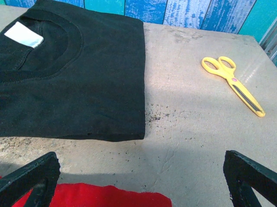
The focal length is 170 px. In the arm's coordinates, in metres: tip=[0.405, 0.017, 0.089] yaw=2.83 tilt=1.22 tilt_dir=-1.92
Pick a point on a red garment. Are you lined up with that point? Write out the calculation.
Red garment: pixel (86, 196)
Where the gripper would land if it went straight down: (133, 188)
Gap right in the image ≈ -0.037 m
Gap up in the image ≈ -0.007 m
Image right, in the arm's axes = (cos(yaw), sin(yaw)) = (cos(2.83), sin(2.83)) = (-0.952, 0.307)
Image up, in the arm's axes = (-sin(yaw), cos(yaw)) = (-0.307, -0.952)
Move = gap right · image right + gap up · image up = -0.037 · (-0.952, 0.307) + (-0.007) · (-0.307, -0.952) = (0.037, -0.005) m
New position = tip + move = (0.405, 0.017) + (0.037, -0.005) = (0.442, 0.012) m
Length of the move = √(0.037² + (-0.005)²) = 0.037 m
Lined up (within 0.02 m)? 0.037 ≥ 0.02, so no
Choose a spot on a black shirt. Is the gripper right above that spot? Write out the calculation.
Black shirt: pixel (73, 73)
Where the gripper would land if it went straight down: (133, 188)
Gap right in the image ≈ -0.086 m
Gap up in the image ≈ 0.143 m
Image right, in the arm's axes = (cos(yaw), sin(yaw)) = (cos(2.83), sin(2.83)) = (-0.952, 0.307)
Image up, in the arm's axes = (-sin(yaw), cos(yaw)) = (-0.307, -0.952)
Move = gap right · image right + gap up · image up = -0.086 · (-0.952, 0.307) + 0.143 · (-0.307, -0.952) = (0.038, -0.163) m
New position = tip + move = (0.405, 0.017) + (0.038, -0.163) = (0.443, -0.146) m
Length of the move = √(0.038² + (-0.163)²) = 0.167 m
Lined up (within 0.02 m)? 0.167 ≥ 0.02, so no
